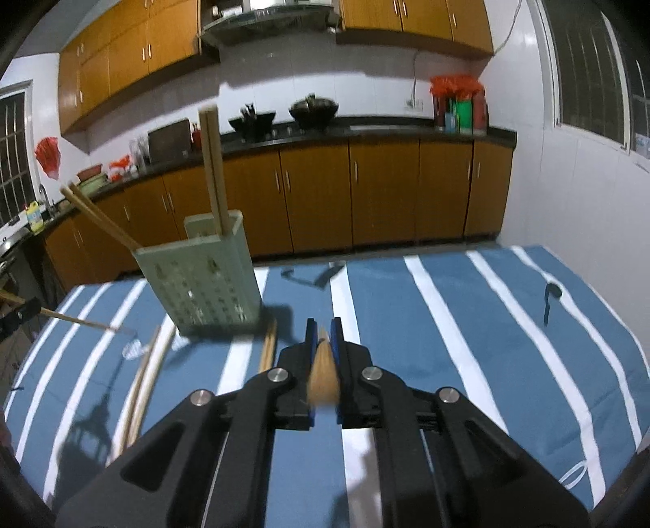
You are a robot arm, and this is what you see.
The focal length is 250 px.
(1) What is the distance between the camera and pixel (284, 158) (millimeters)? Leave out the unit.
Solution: 1276
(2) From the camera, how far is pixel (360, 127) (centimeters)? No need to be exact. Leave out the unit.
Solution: 161
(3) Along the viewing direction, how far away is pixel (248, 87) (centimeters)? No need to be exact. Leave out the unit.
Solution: 147
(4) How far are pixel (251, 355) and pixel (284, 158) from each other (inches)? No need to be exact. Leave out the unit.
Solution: 48
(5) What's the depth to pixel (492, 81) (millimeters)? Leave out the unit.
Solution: 1157
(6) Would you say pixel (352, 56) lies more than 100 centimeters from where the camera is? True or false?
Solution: true
